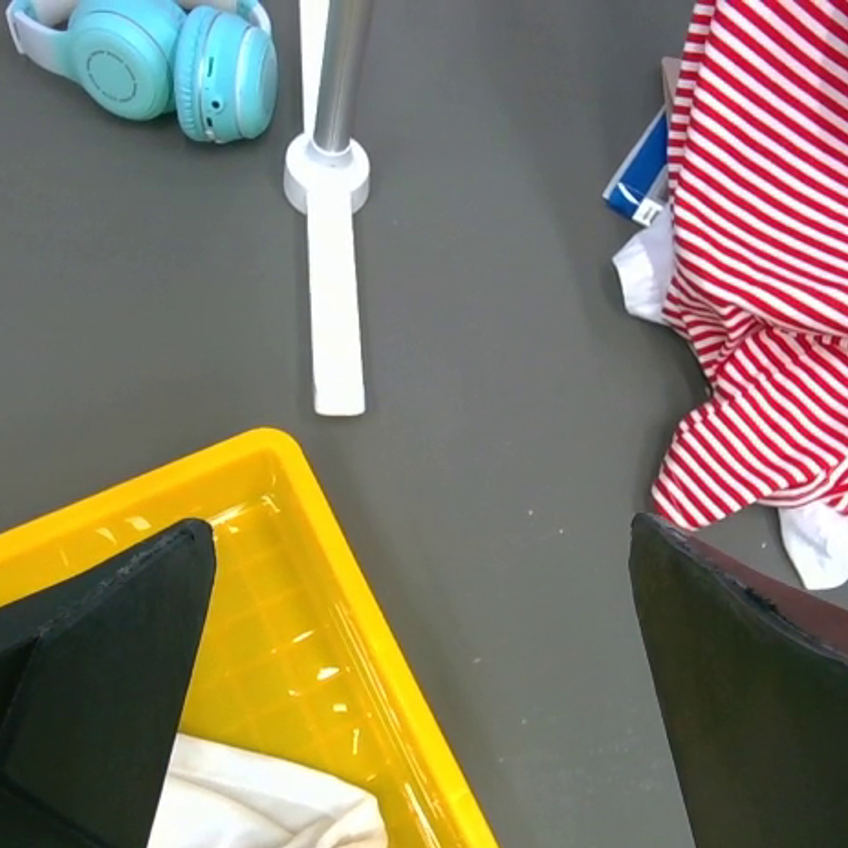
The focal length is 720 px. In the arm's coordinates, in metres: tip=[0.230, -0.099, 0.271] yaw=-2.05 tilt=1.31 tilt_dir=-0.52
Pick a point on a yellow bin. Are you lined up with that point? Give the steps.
Yellow bin: at (301, 676)
Where the gripper would land if lowered straight down: (357, 672)
Error right in the image ≈ -0.028 m
Error up in the image ≈ 0.000 m
Image right, in the arm's axes = (cos(yaw), sin(yaw)) = (cos(-2.05), sin(-2.05)) = (-0.461, -0.887)
Image up, in the arm's axes = (-sin(yaw), cos(yaw)) = (0.887, -0.461)
Move = error right × image right + error up × image up = -0.028 × (-0.461, -0.887) + 0.000 × (0.887, -0.461) = (0.013, 0.025) m
Target = tip + move = (0.230, -0.099) + (0.013, 0.025) = (0.243, -0.074) m
Distance to move = √(0.013² + 0.025²) = 0.028 m
Lined up (within 0.02 m)? 0.028 ≥ 0.02, so no
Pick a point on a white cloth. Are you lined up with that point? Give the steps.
White cloth: at (240, 815)
Where the gripper would land if lowered straight down: (357, 672)
Error right in the image ≈ -0.053 m
Error up in the image ≈ -0.066 m
Image right, in the arm's axes = (cos(yaw), sin(yaw)) = (cos(-2.05), sin(-2.05)) = (-0.461, -0.887)
Image up, in the arm's axes = (-sin(yaw), cos(yaw)) = (0.887, -0.461)
Move = error right × image right + error up × image up = -0.053 × (-0.461, -0.887) + (-0.066) × (0.887, -0.461) = (-0.034, 0.077) m
Target = tip + move = (0.230, -0.099) + (-0.034, 0.077) = (0.196, -0.022) m
Distance to move = √((-0.034)² + 0.077²) = 0.084 m
Lined up (within 0.02 m)? 0.084 ≥ 0.02, so no
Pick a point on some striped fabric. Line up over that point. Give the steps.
Striped fabric: at (830, 301)
Where the gripper would land if lowered straight down: (357, 672)
Error right in the image ≈ 0.230 m
Error up in the image ≈ 0.175 m
Image right, in the arm's axes = (cos(yaw), sin(yaw)) = (cos(-2.05), sin(-2.05)) = (-0.461, -0.887)
Image up, in the arm's axes = (-sin(yaw), cos(yaw)) = (0.887, -0.461)
Move = error right × image right + error up × image up = 0.230 × (-0.461, -0.887) + 0.175 × (0.887, -0.461) = (0.049, -0.285) m
Target = tip + move = (0.230, -0.099) + (0.049, -0.285) = (0.279, -0.384) m
Distance to move = √(0.049² + (-0.285)²) = 0.289 m
Lined up to begin with (within 0.02 m)? 0.289 ≥ 0.02, so no
